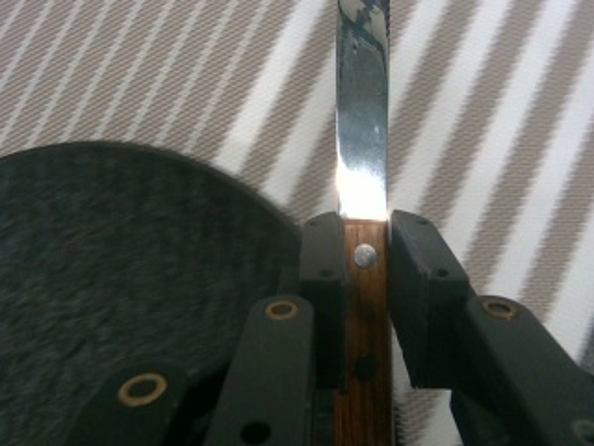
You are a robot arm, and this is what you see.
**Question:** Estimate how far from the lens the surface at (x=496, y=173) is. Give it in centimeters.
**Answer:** It's roughly 14.3 centimeters from the lens.

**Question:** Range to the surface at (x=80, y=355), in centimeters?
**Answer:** Its depth is about 14.8 centimeters.

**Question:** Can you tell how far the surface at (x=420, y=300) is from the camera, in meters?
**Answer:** Roughly 0.076 meters from the viewpoint.

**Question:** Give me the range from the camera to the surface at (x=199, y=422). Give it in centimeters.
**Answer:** Looks like 6.3 centimeters.

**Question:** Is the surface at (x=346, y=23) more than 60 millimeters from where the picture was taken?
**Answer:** Yes.

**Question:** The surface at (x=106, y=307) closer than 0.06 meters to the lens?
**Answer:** No.

